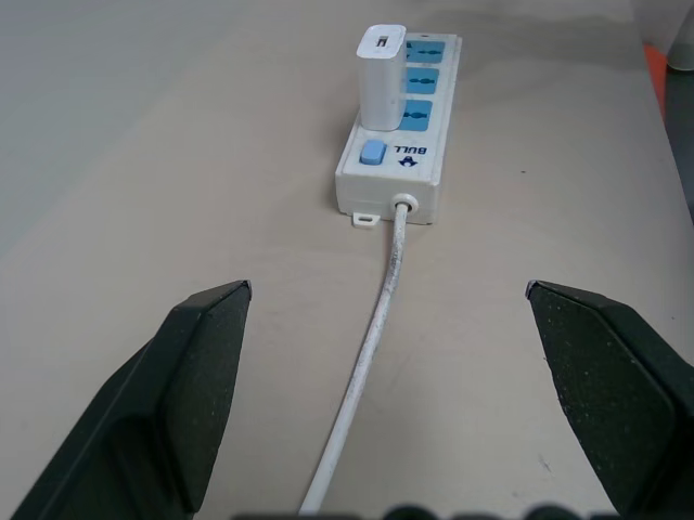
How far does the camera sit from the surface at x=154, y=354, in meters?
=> approximately 0.067 meters
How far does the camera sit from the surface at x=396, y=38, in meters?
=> approximately 0.223 meters
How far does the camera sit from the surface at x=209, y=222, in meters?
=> approximately 0.254 meters
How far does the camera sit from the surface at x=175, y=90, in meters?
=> approximately 0.340 meters
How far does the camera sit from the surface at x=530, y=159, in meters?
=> approximately 0.268 meters
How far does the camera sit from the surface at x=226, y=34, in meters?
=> approximately 0.395 meters
